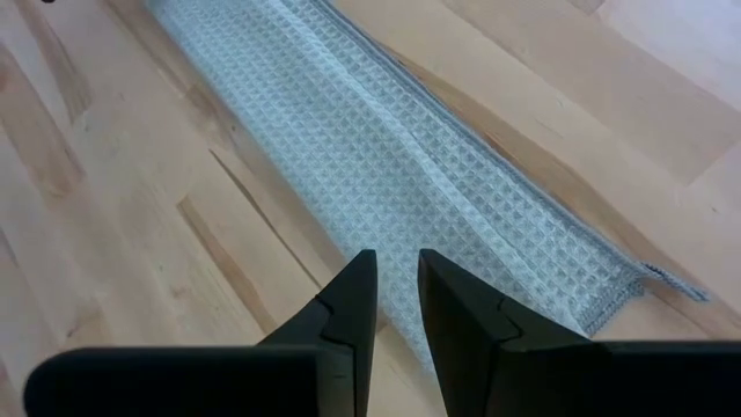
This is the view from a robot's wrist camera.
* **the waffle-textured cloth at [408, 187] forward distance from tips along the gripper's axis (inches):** 4.4
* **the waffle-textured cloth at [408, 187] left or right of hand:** right
